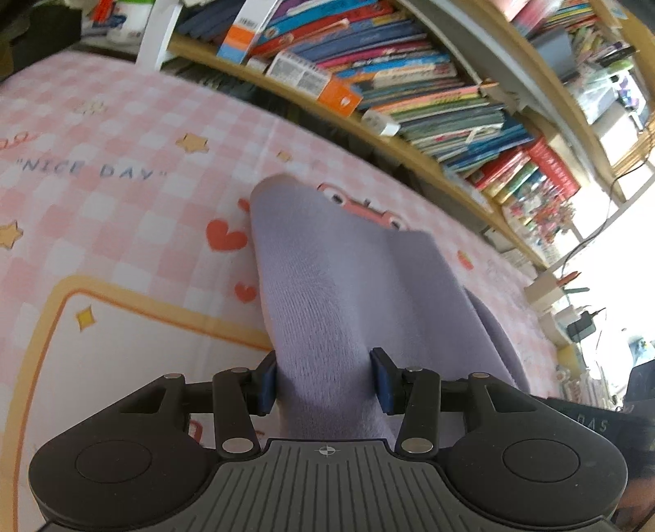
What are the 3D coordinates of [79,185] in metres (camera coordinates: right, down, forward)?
(-0.194, -0.075, 0.170)

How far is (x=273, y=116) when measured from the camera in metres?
0.377

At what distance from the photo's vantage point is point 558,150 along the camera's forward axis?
0.449 meters

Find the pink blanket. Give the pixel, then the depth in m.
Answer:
(122,204), 0.186 m

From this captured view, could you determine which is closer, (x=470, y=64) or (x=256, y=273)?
(x=256, y=273)

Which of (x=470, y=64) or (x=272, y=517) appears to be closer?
(x=272, y=517)

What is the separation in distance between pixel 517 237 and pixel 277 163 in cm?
54.7

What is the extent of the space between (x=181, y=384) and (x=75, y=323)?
10.7 cm

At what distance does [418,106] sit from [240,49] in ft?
0.995

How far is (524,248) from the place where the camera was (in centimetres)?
58.1

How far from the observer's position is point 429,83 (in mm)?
416

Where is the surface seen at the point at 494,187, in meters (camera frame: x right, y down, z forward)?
(0.381, -0.219, 0.605)

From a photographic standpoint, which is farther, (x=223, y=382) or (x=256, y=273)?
(x=256, y=273)

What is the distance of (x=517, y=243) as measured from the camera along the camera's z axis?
573mm

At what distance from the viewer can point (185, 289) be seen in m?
0.179

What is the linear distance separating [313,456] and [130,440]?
0.143ft

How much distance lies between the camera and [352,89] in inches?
15.37

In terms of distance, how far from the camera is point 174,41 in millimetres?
303

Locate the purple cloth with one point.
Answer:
(327, 286)
